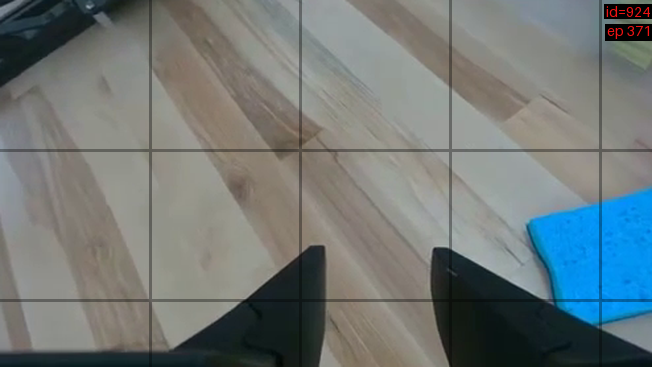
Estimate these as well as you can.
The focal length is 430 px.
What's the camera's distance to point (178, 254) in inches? About 12.2 inches.
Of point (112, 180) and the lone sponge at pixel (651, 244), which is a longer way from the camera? Point (112, 180).
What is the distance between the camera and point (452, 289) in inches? About 3.5 inches.
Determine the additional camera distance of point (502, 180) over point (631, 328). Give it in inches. About 1.9 inches.
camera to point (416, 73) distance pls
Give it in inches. About 12.7 inches.
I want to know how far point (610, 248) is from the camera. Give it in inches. About 8.8 inches.
